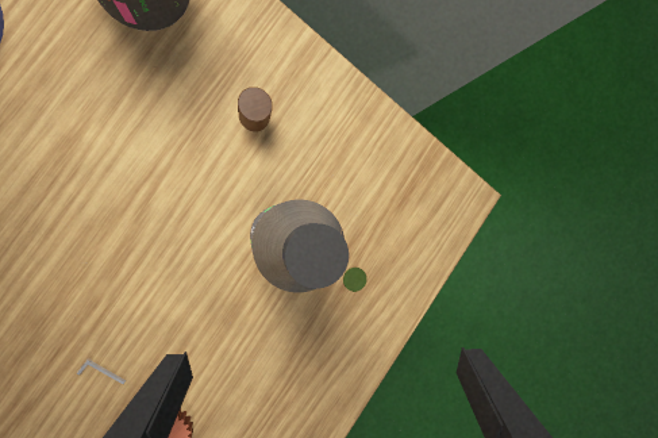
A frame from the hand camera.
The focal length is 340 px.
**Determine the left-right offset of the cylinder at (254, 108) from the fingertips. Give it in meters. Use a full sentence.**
Lining my fingers up with the cylinder at (254, 108) takes a sideways move of 0.055 m to the left.

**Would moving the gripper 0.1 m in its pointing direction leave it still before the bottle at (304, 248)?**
No

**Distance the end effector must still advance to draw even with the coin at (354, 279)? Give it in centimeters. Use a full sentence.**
Along where the gripper points, the separation between its tips and the coin at (354, 279) is 21.7 cm.

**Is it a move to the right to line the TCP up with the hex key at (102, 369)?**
No

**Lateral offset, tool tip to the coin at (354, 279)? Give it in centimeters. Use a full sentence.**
Taken left-right from the claw, the coin at (354, 279) is located 3.1 cm to the right.

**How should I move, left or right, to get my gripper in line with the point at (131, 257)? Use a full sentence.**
Compared with the jaws, the point at (131, 257) is off to the left.

